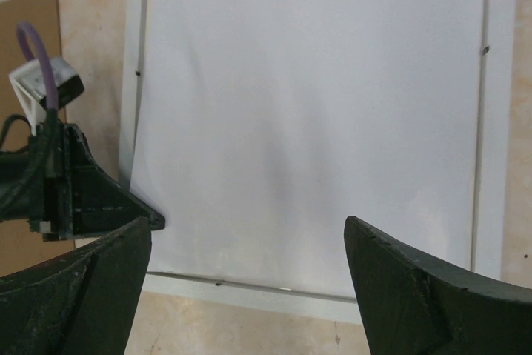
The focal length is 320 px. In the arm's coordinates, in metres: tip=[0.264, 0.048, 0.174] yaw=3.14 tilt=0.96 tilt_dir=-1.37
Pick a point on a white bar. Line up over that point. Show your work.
White bar: pixel (487, 236)
Where the gripper would land: (296, 211)
Error right in the image ≈ 0.157 m
Error up in the image ≈ -0.019 m
Image right, in the arm's axes = (cos(yaw), sin(yaw)) = (cos(3.14), sin(3.14)) = (-1.000, 0.002)
Image up, in the arm's axes = (-sin(yaw), cos(yaw)) = (-0.002, -1.000)
Move = error right × image right + error up × image up = 0.157 × (-1.000, 0.002) + (-0.019) × (-0.002, -1.000) = (-0.157, 0.019) m
Goal = tip + move = (0.264, 0.048) + (-0.157, 0.019) = (0.107, 0.067) m
Length of the move = √((-0.157)² + 0.019²) = 0.158 m
Lined up before the move (within 0.02 m)? 0.158 ≥ 0.02, so no
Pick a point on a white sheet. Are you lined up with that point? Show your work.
White sheet: pixel (307, 124)
Where the gripper would land: (296, 211)
Error right in the image ≈ 0.010 m
Error up in the image ≈ 0.081 m
Image right, in the arm's axes = (cos(yaw), sin(yaw)) = (cos(3.14), sin(3.14)) = (-1.000, 0.002)
Image up, in the arm's axes = (-sin(yaw), cos(yaw)) = (-0.002, -1.000)
Move = error right × image right + error up × image up = 0.010 × (-1.000, 0.002) + 0.081 × (-0.002, -1.000) = (-0.010, -0.081) m
Goal = tip + move = (0.264, 0.048) + (-0.010, -0.081) = (0.254, -0.033) m
Length of the move = √((-0.010)² + (-0.081)²) = 0.082 m
Lined up (within 0.02 m)? 0.082 ≥ 0.02, so no
